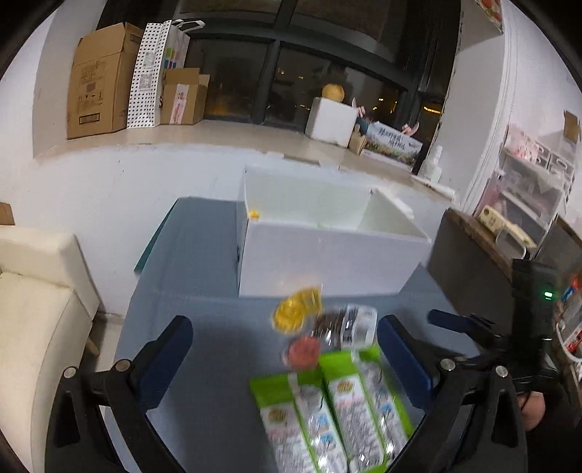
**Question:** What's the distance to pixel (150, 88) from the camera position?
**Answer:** 47.0 cm

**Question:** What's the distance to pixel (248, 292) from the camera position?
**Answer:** 29.3 cm

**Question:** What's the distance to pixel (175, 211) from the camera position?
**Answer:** 42.8 cm

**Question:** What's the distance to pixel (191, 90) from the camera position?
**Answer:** 55.6 cm

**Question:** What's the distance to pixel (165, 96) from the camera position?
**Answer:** 54.5 cm

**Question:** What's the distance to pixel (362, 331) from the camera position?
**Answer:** 24.1 cm

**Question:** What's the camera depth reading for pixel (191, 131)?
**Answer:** 53.4 cm

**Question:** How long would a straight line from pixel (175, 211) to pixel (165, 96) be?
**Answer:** 49.5 cm

